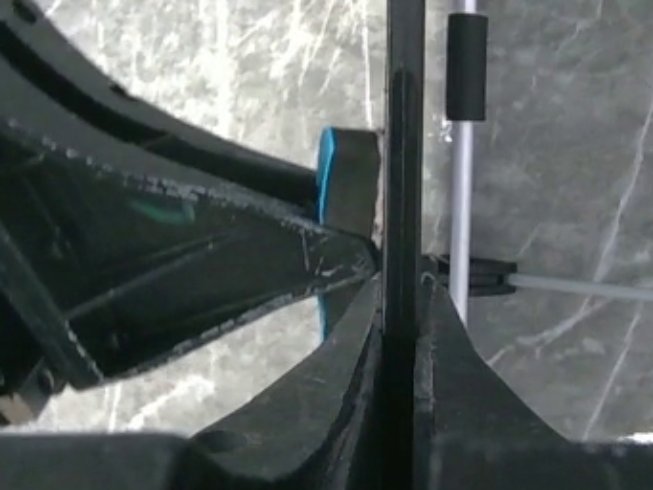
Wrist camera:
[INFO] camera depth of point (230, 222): 7.8 inches.
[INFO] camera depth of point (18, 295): 7.7 inches.
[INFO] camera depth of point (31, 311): 7.8 inches.
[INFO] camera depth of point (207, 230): 7.9 inches.
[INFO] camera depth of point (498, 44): 11.8 inches.
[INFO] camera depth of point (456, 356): 4.0 inches.
